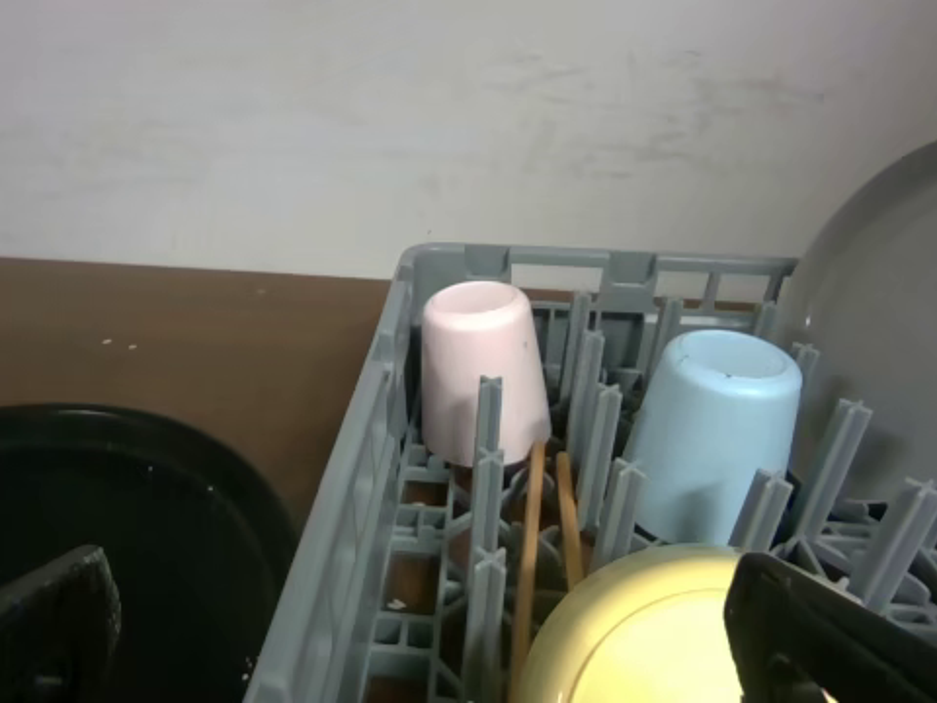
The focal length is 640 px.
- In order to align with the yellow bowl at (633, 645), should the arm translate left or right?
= right
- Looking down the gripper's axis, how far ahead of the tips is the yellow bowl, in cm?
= 3.9
